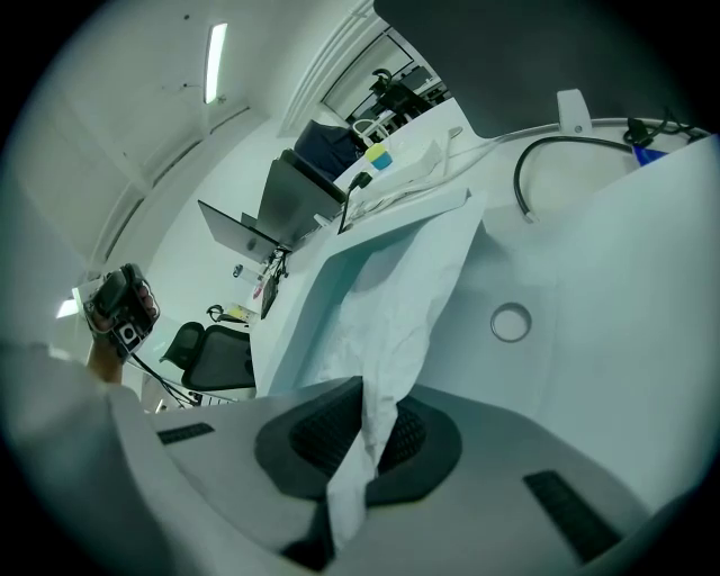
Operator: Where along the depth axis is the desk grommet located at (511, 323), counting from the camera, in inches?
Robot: Estimated at 3.8 in.
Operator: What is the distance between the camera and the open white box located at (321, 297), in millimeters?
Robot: I'd say 248 mm.
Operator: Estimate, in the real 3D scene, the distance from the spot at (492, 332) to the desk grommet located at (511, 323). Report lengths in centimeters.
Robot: ~1.5 cm
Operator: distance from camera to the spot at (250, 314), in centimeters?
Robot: The spot at (250, 314) sits about 78.9 cm away.
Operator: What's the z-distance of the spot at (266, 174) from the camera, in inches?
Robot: The depth is 99.4 in.
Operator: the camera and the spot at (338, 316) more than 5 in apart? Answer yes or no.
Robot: Yes
